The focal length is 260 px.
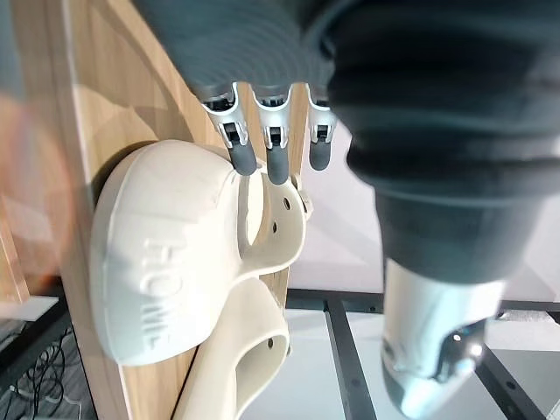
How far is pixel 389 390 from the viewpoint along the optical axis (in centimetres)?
8.8

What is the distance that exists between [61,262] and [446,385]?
12.1 centimetres

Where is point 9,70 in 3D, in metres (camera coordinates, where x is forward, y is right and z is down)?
(0.064, -0.069, -0.037)

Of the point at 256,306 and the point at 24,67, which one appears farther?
the point at 256,306

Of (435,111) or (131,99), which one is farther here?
(131,99)

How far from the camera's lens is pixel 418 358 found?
7.0cm

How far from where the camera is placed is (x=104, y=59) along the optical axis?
71 mm

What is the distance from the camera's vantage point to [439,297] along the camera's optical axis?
0.191 ft

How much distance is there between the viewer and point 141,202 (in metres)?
0.078

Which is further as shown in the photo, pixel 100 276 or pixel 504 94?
pixel 100 276

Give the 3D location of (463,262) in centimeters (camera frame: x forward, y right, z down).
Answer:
(5.2, 3.5, 0.9)

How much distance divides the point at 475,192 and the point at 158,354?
0.320ft

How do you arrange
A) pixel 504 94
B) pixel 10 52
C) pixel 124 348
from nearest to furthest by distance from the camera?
1. pixel 504 94
2. pixel 10 52
3. pixel 124 348

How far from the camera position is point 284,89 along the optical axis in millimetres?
78

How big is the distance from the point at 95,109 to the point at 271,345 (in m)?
0.229

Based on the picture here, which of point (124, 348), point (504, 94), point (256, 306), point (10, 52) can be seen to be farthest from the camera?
point (256, 306)

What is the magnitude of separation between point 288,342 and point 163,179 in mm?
201

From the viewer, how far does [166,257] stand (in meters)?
0.081

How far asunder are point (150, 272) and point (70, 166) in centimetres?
3.5

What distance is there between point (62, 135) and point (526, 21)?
9.5 cm

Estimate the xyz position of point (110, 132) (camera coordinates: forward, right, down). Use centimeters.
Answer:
(7.2, -4.8, -2.3)

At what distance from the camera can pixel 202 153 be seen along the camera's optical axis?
0.363ft

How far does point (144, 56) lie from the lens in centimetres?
9.5
